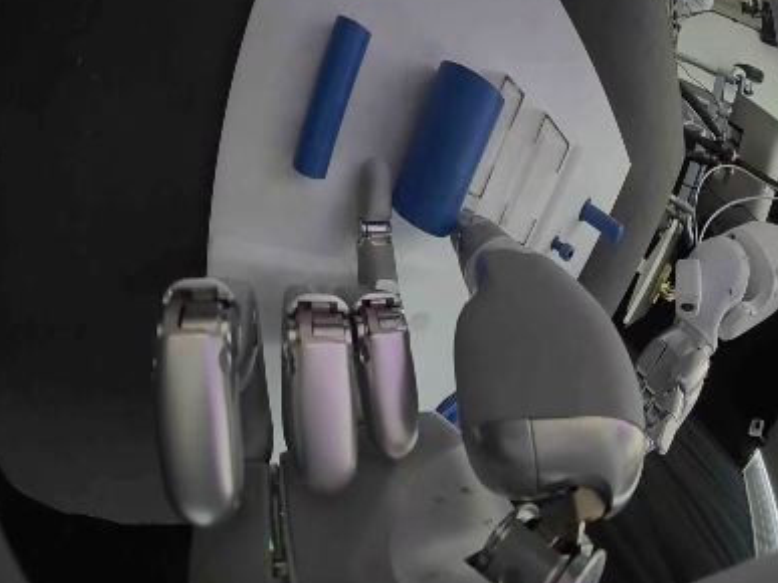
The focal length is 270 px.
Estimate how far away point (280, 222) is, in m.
0.11
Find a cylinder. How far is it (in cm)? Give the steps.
Position in the image: (447, 145)
Edge pixels: (413, 137), (478, 163)
Apparent span = √((478 - 413)² + (163 - 137)²) = 70 px
Actual span ≈ 3.1 cm
Distance from the camera = focal length × actual span / apparent span = 270 × 3.1 / 70 = 12.0 cm
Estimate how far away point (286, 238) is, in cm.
11.7
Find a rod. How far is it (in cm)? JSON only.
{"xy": [330, 93], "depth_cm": 8.9}
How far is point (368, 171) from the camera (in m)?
0.12
